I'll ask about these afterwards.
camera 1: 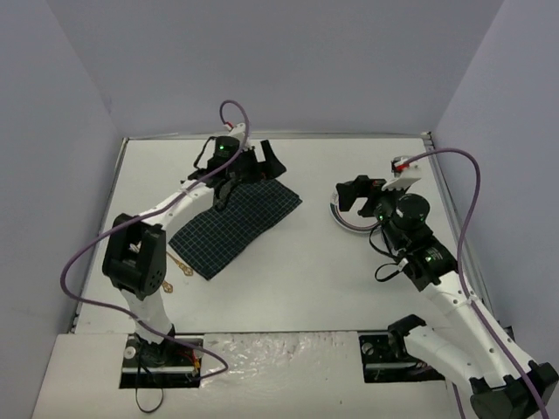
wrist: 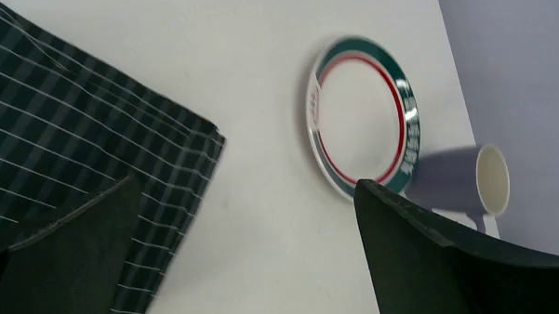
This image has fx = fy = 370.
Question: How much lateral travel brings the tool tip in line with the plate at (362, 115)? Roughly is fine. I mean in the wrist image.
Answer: right by 13cm

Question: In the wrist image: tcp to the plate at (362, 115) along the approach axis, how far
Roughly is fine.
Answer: 23cm

